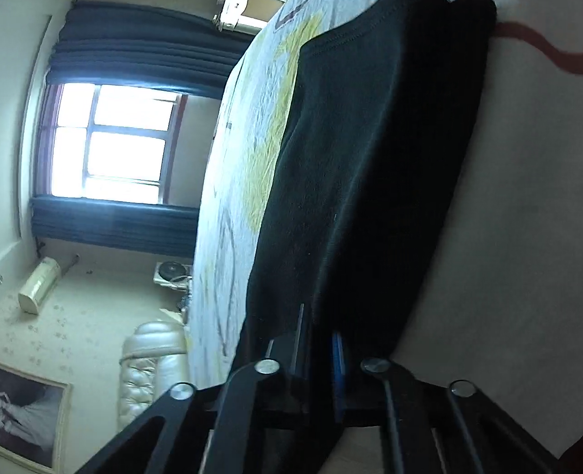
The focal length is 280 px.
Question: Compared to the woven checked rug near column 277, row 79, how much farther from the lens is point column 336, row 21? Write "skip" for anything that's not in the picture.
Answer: skip

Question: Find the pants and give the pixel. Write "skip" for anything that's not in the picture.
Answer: column 374, row 155

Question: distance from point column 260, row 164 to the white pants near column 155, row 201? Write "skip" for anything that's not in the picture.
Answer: skip

